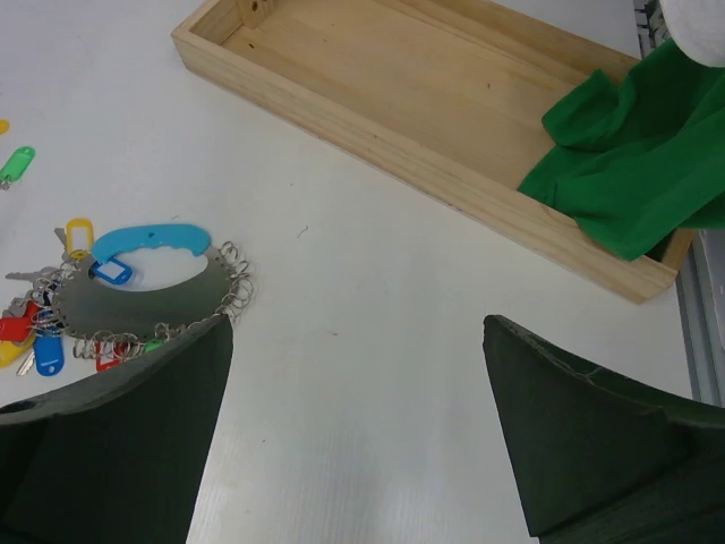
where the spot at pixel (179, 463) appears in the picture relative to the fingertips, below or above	below
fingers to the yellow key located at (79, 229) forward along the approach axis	9.4 inches
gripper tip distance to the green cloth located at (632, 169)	13.0 inches
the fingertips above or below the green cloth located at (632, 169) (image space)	below
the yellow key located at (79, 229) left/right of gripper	left
